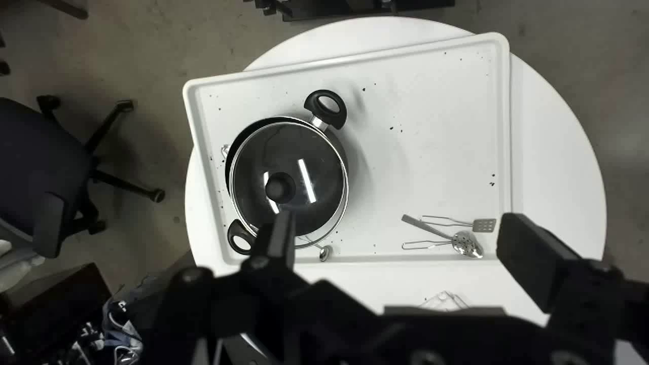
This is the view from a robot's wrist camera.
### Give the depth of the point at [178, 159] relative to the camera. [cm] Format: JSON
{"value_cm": 187}

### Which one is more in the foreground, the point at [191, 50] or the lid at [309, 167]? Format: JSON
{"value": "lid at [309, 167]"}

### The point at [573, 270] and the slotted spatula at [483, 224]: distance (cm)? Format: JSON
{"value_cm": 69}

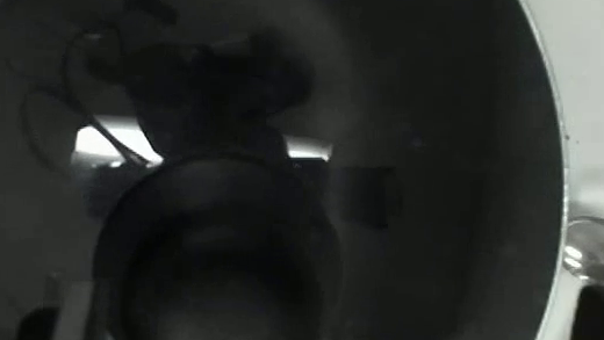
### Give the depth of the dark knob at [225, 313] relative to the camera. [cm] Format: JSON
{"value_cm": 17}

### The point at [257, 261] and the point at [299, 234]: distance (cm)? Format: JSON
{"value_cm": 1}

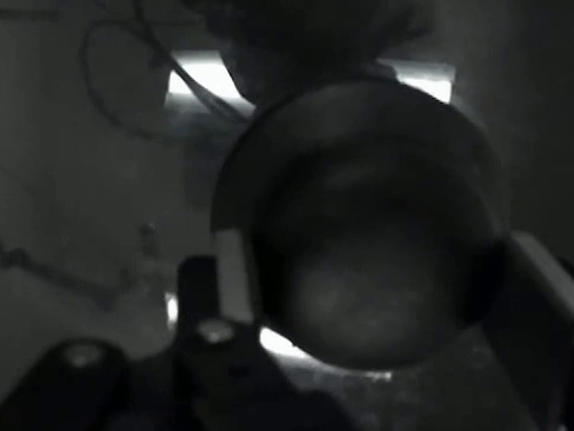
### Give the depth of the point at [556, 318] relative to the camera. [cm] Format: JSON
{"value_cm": 14}

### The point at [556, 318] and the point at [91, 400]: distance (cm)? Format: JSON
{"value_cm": 8}

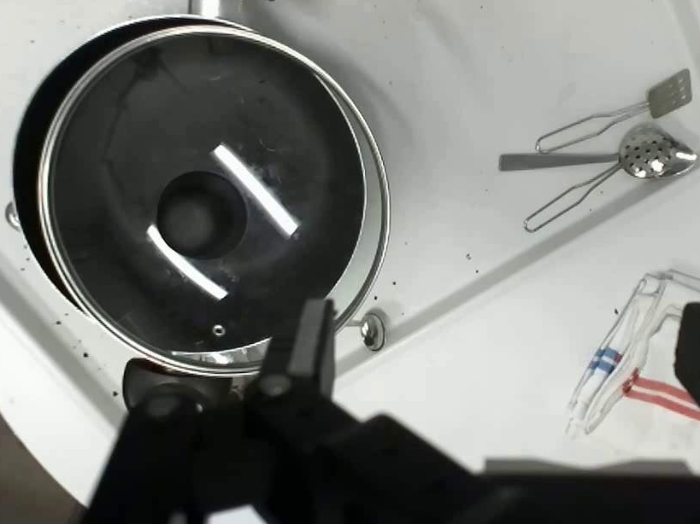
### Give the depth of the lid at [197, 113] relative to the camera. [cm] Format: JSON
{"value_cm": 50}

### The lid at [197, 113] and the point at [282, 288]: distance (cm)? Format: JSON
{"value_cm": 15}

